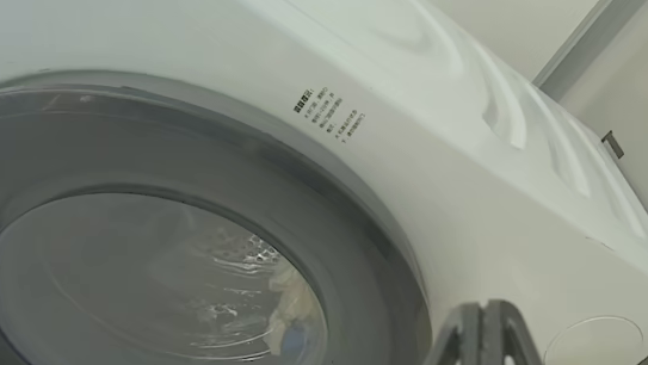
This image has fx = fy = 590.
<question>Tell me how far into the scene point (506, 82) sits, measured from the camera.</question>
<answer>Its depth is about 0.674m.</answer>
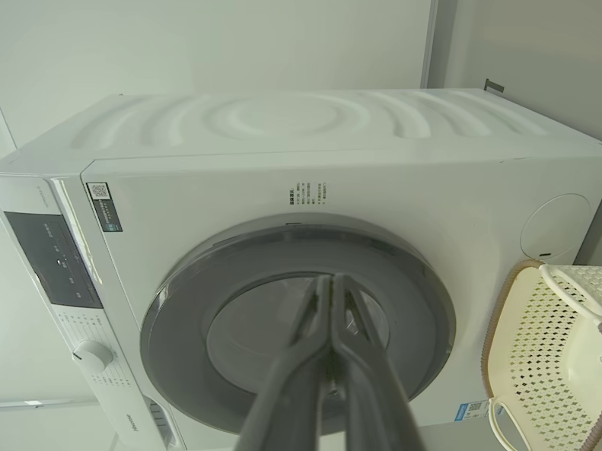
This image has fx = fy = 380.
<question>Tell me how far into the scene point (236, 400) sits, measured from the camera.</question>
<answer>Its depth is about 0.610m.</answer>
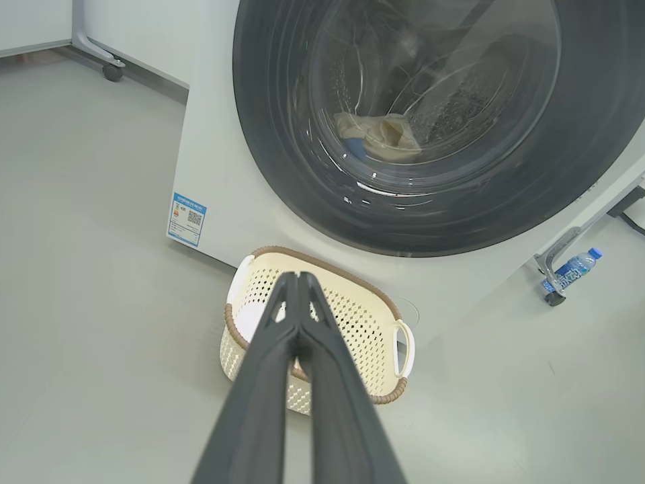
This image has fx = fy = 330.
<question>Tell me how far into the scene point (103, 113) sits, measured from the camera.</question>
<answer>Its depth is about 0.884m.</answer>
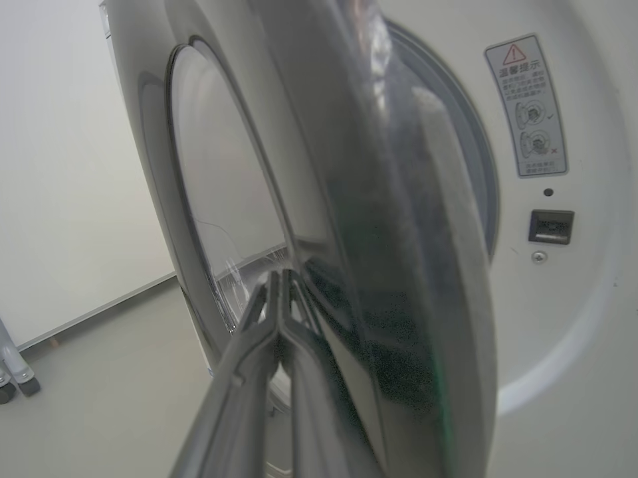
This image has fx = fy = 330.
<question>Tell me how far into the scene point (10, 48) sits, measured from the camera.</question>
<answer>Its depth is about 0.752m.</answer>
